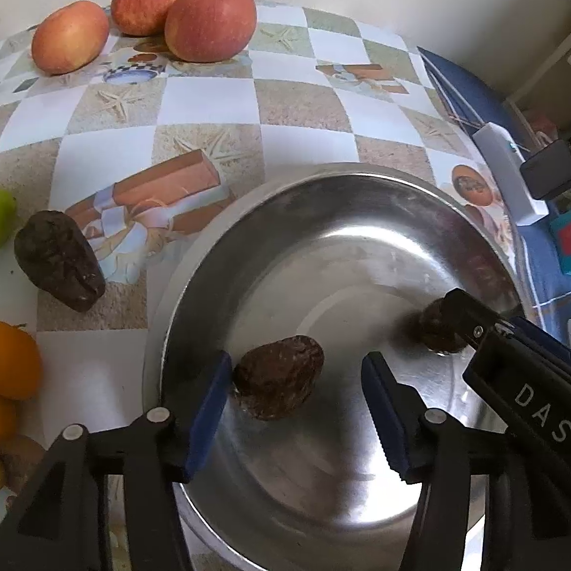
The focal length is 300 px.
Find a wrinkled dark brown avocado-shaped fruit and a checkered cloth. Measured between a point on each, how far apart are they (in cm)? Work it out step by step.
Wrinkled dark brown avocado-shaped fruit: pixel (276, 376), depth ≈ 11.6 cm
Checkered cloth: pixel (51, 139), depth ≈ 13.6 cm
Gap in the image plane ≈ 19.9 cm
Depth gap = 13.6 − 11.6 = 2.0 cm
Distance = √(gap in the image plane² + depth gap²) = √(19.9² + 2.0²) = 20.0 cm
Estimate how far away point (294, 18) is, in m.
0.25
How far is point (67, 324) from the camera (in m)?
0.12
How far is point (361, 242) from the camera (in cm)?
17.5
